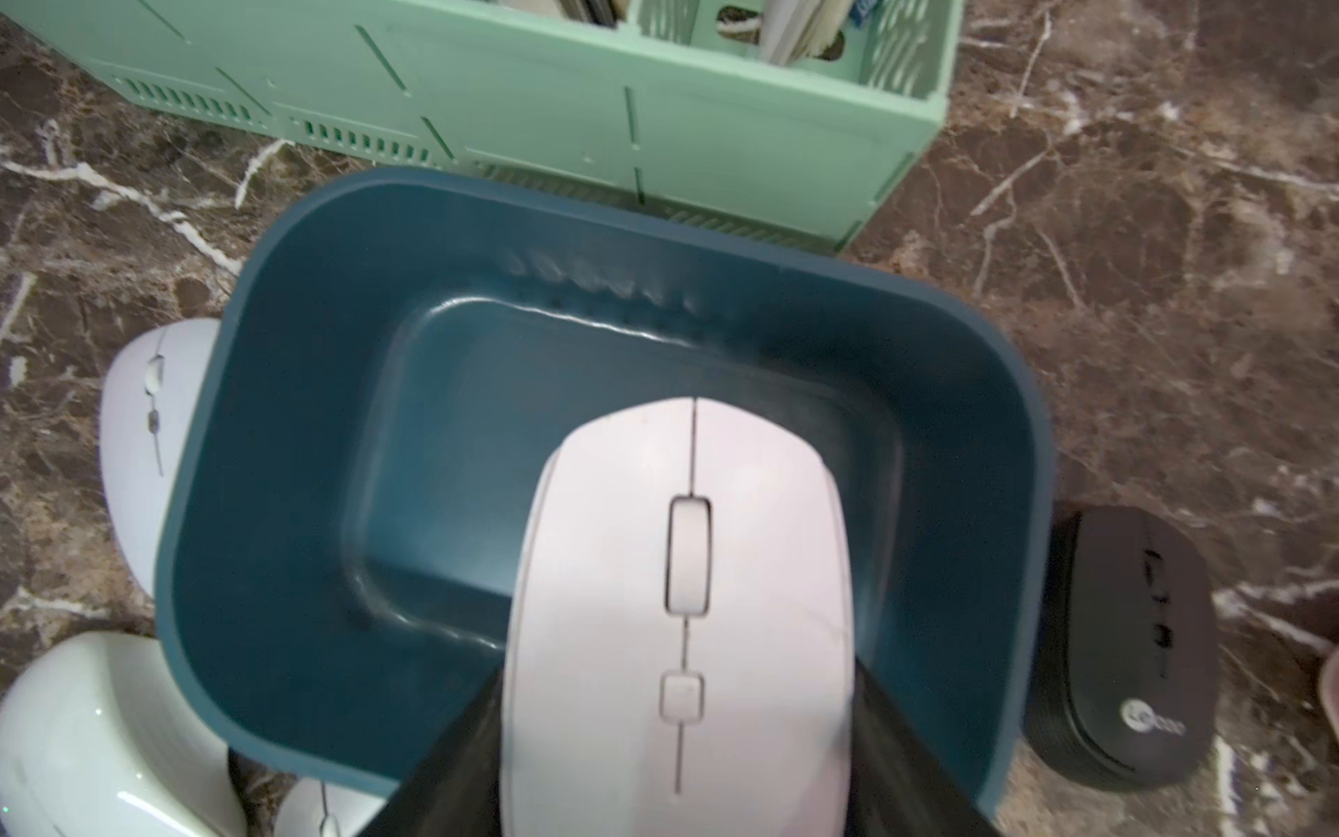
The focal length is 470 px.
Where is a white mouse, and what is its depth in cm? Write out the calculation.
Position in the image: (681, 672)
Edges: (511, 617), (851, 617)
Span in pixels = 851 − 511 = 340 px
Real span ≈ 5.5 cm
Depth = focal length × real span / span in pixels = 470 × 5.5 / 340 = 7.6 cm
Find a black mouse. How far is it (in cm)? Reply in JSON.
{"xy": [1123, 692], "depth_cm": 16.1}
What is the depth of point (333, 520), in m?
0.18
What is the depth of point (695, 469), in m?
0.08
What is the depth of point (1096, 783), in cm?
16.9
